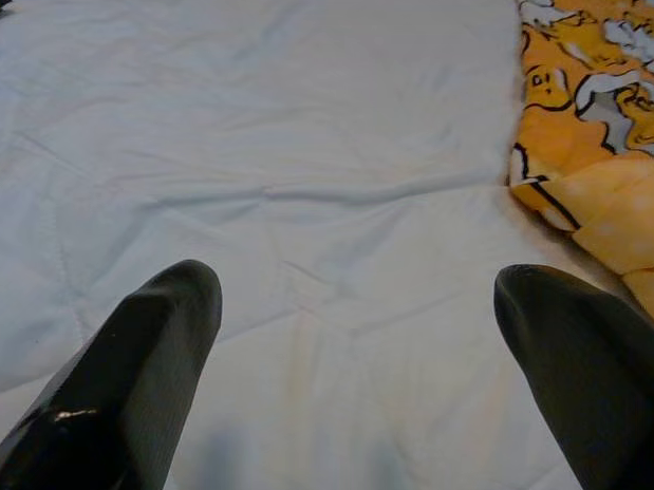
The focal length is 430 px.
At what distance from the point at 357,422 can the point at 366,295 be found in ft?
0.234

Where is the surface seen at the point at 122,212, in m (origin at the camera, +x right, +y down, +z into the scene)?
(-0.116, -0.018, 0.243)

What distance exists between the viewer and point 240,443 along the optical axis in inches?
7.88

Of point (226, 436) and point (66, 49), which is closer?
point (226, 436)

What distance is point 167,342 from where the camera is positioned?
0.231 ft

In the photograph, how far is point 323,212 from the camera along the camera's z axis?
0.282 m

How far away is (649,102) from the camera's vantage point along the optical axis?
1.587 feet

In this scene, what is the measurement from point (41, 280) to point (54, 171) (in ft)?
0.230

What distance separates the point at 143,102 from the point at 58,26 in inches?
3.97

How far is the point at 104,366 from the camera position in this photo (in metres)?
0.061

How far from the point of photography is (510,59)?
0.499m

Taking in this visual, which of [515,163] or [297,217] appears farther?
[515,163]

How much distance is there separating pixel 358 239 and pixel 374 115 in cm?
14.0

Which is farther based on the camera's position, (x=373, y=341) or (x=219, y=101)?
(x=219, y=101)

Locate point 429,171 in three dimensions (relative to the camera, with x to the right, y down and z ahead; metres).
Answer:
(0.080, -0.057, 0.337)

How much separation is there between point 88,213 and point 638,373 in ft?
0.826

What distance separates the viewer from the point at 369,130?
0.350 metres

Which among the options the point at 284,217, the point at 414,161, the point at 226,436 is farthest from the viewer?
the point at 414,161

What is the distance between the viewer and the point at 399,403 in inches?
8.72

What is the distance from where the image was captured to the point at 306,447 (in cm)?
20.4

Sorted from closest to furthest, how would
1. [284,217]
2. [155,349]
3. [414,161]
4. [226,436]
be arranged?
[155,349] → [226,436] → [284,217] → [414,161]

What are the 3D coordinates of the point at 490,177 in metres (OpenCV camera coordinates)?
(0.134, -0.055, 0.351)

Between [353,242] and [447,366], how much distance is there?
0.092m
